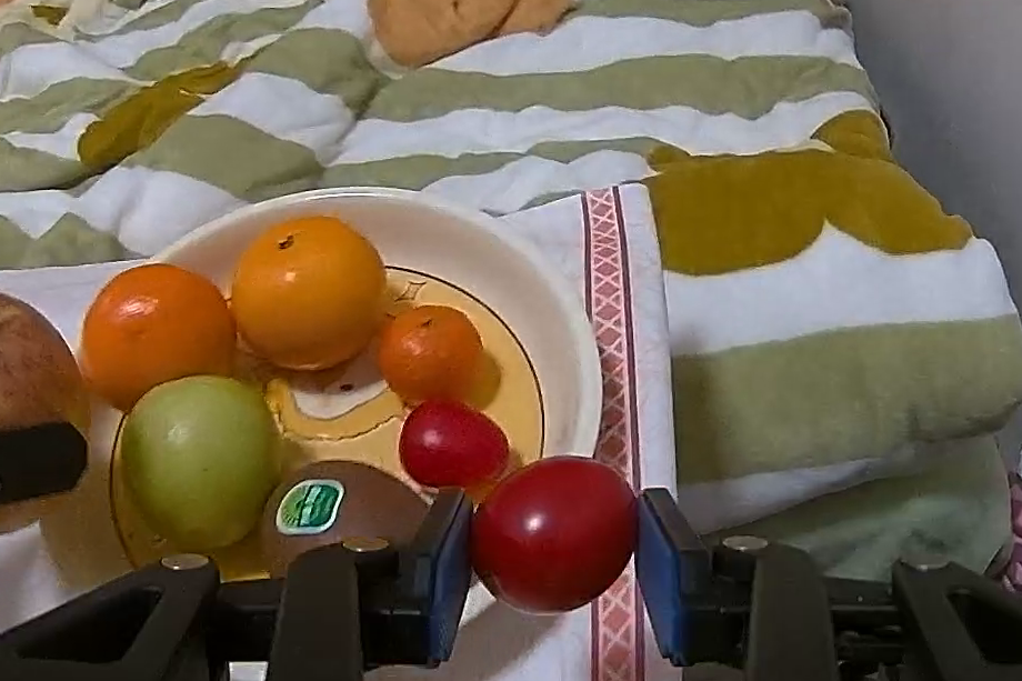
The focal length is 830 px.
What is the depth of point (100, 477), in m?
0.259
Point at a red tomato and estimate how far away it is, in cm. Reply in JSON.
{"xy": [558, 528], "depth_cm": 13.0}
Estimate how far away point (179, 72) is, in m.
0.811
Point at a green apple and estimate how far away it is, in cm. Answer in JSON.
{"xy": [200, 442], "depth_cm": 23.2}
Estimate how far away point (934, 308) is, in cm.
43.4
